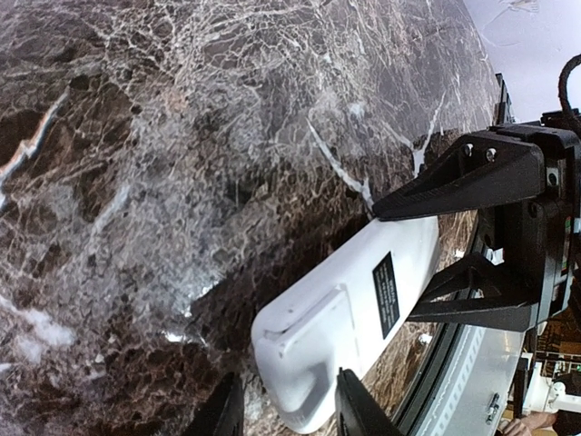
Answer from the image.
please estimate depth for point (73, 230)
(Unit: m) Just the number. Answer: 0.075
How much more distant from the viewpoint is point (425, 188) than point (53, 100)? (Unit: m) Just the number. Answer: 0.072
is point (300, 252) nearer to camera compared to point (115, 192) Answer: No
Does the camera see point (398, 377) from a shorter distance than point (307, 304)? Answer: No
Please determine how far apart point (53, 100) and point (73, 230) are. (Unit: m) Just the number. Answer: 0.039
